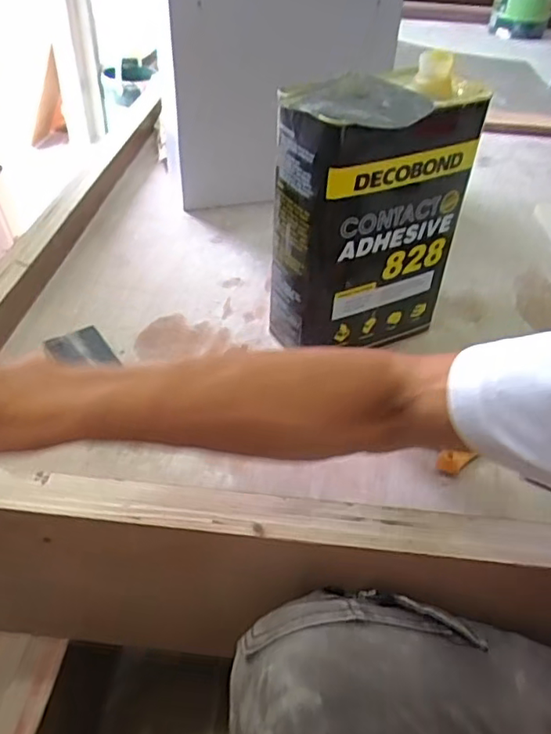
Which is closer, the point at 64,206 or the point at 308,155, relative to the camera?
the point at 308,155

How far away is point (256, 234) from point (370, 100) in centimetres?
37.1

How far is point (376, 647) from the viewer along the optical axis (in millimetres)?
342

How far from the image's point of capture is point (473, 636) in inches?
15.07

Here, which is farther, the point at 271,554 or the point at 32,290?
the point at 32,290

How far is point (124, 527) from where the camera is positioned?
1.312 feet

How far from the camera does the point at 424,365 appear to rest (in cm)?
37.5

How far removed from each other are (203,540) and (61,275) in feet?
1.40

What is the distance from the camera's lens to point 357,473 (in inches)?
19.36

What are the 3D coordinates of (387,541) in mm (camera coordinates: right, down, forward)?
(75, 117, 397)

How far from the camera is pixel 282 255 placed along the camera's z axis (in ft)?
1.78

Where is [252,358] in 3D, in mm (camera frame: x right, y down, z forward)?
(-14, -5, 348)

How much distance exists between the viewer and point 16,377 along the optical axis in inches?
10.74

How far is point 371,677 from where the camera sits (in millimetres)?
328

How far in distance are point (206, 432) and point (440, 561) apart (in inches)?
7.31

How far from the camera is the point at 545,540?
0.41 metres

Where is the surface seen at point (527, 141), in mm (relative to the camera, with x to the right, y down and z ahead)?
(534, -477, 1248)

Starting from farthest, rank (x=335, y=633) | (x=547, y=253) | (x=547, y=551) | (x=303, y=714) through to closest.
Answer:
1. (x=547, y=253)
2. (x=547, y=551)
3. (x=335, y=633)
4. (x=303, y=714)

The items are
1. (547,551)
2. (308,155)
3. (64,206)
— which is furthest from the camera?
(64,206)

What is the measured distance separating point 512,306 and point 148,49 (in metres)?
1.63

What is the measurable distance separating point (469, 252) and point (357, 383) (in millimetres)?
514

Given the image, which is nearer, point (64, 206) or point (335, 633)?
point (335, 633)

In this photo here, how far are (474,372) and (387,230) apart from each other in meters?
0.22
